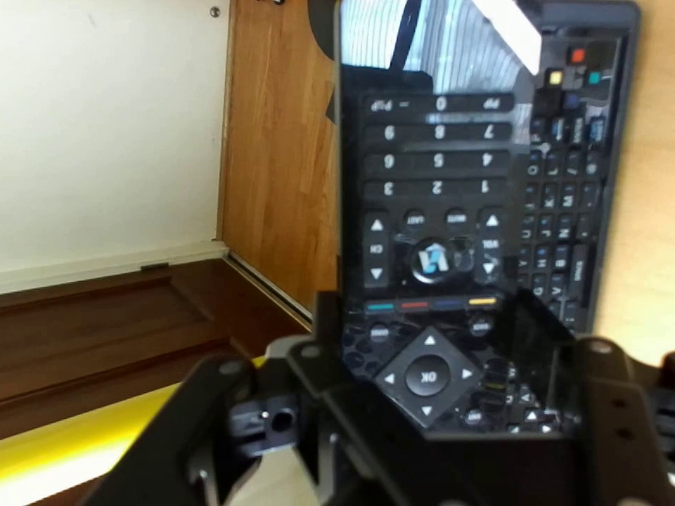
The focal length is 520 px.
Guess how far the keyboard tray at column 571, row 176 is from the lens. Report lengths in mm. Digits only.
152
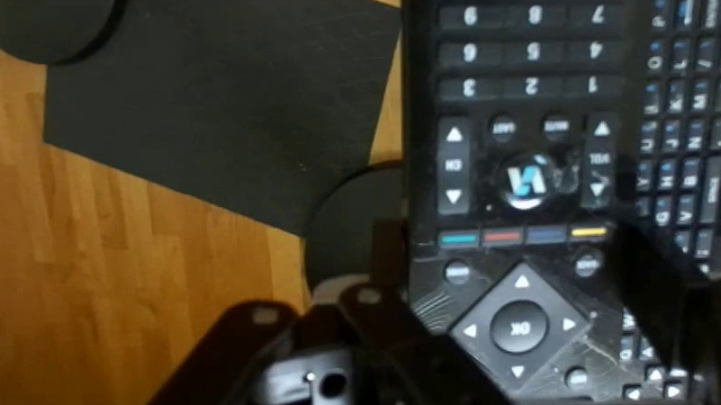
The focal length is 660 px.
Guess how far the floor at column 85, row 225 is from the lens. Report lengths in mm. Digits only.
1310
